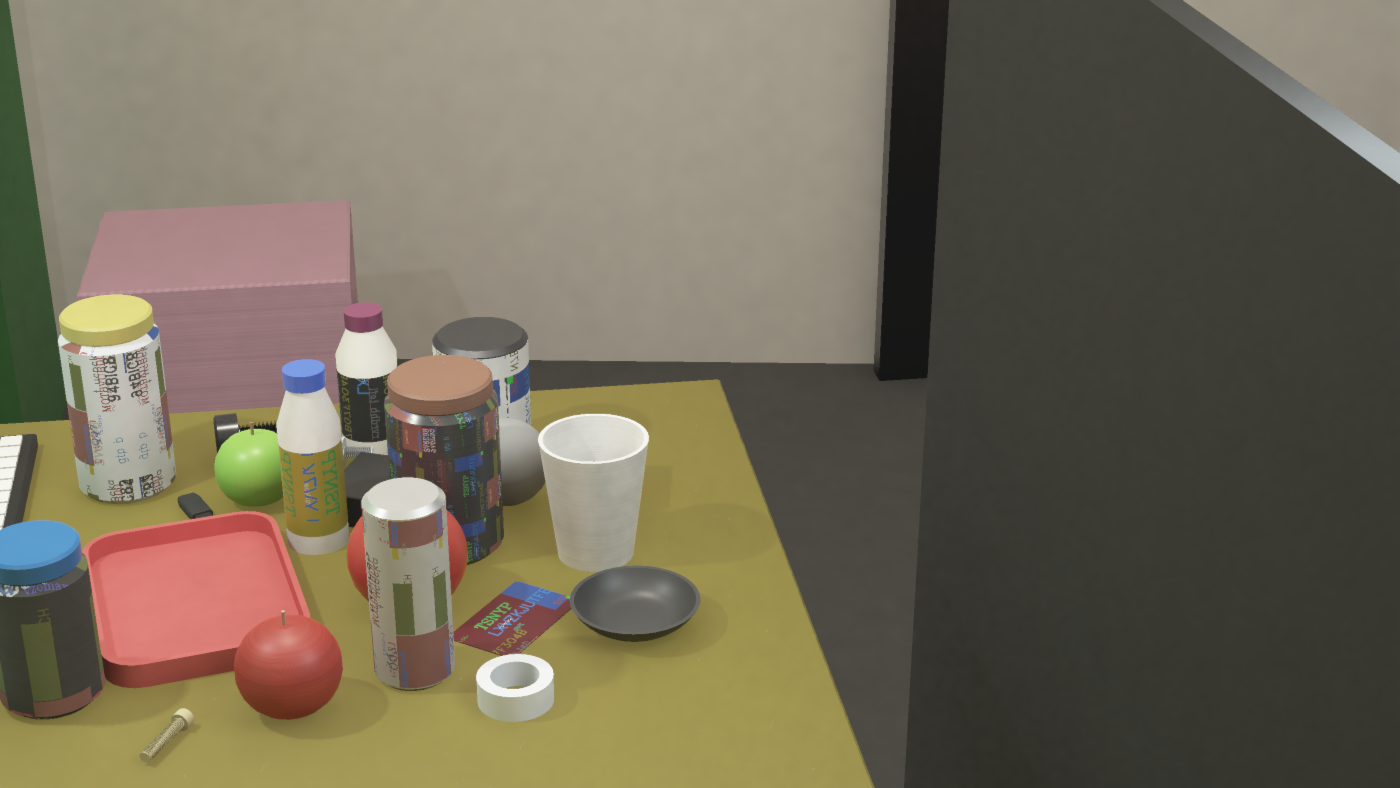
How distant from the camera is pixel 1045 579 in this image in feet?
4.91

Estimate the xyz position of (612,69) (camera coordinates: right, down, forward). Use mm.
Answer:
(-161, -599, 3748)

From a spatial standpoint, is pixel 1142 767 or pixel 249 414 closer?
pixel 1142 767

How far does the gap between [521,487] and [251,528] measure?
20.2cm

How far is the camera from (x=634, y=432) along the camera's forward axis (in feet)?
4.83

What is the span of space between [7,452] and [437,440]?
40.1 centimetres

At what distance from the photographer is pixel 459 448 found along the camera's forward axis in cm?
142.4

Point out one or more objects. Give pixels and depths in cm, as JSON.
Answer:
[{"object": "bowl", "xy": [635, 602], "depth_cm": 142.0}, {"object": "jar", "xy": [47, 622], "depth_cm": 126.2}]

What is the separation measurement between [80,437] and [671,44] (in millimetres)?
2334

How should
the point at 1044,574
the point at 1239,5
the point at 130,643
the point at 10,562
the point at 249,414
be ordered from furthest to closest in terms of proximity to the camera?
the point at 1239,5
the point at 249,414
the point at 1044,574
the point at 130,643
the point at 10,562

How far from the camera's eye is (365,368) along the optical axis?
1.59 metres

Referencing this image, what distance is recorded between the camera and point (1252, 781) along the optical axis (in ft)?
3.74

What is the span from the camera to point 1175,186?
1197mm

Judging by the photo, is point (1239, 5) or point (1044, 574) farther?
point (1239, 5)

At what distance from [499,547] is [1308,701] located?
0.64 metres

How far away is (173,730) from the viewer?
1272mm

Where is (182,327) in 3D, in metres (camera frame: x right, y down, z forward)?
(-0.725, -0.093, 2.846)

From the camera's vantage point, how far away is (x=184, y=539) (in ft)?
4.91
